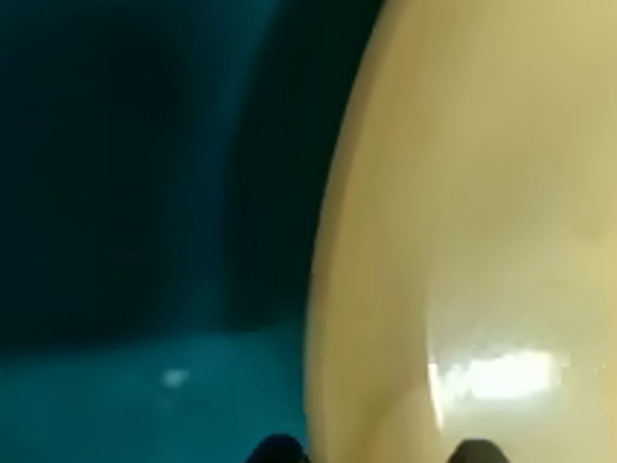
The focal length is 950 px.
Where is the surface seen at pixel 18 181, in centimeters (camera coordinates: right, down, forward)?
(-3.1, -0.6, 10.6)

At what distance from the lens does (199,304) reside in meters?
0.113

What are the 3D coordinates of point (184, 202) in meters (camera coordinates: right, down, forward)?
(-0.014, -0.003, 0.109)

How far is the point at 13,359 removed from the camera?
0.113 metres

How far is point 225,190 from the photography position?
0.356ft

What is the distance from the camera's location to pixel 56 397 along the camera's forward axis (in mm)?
115

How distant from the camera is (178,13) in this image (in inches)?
4.01

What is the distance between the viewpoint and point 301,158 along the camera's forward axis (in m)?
0.108

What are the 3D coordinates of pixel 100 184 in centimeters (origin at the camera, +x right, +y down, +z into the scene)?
(-2.3, -0.5, 10.7)

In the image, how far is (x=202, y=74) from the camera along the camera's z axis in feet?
0.342

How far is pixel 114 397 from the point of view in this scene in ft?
0.379

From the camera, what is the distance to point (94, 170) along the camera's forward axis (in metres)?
0.107
